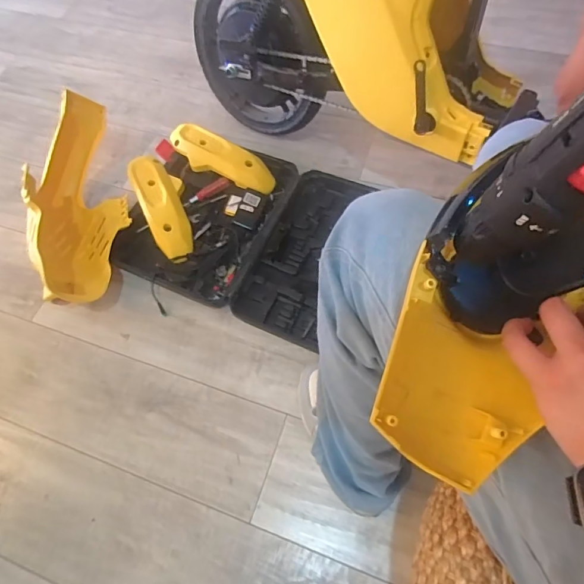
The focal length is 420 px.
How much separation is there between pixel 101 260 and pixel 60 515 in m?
0.518

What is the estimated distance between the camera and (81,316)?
92.3 cm

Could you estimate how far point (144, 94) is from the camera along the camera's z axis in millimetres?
1205

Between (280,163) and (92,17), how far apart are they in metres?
0.914

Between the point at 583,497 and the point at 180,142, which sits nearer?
the point at 583,497

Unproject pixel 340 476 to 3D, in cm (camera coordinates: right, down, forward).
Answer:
(7.6, 28.7, 65.1)

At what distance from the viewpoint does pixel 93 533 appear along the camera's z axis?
0.743m

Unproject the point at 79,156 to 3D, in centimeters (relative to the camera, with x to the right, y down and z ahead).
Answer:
(-51.7, -33.0, 101.6)

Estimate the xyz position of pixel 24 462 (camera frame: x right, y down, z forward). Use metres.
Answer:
(-0.512, 0.328, 0.799)

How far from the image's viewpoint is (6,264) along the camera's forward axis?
99.3 cm

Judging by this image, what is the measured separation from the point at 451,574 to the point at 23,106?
1.492 meters

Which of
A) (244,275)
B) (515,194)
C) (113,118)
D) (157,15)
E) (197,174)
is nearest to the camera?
(515,194)

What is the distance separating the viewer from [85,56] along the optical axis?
130.4 centimetres

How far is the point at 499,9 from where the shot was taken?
1.325m

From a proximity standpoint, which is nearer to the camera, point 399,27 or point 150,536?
point 399,27

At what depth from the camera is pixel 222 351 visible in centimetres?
87.7

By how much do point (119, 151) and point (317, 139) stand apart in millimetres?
542

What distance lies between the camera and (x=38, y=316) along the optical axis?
928mm

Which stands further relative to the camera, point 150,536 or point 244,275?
point 244,275

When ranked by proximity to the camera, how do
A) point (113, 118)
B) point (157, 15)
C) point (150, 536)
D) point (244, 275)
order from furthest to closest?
point (157, 15), point (113, 118), point (244, 275), point (150, 536)

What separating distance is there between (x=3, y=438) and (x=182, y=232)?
0.547 meters

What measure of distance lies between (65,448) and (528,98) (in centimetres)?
115.4

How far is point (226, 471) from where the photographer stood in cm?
77.8
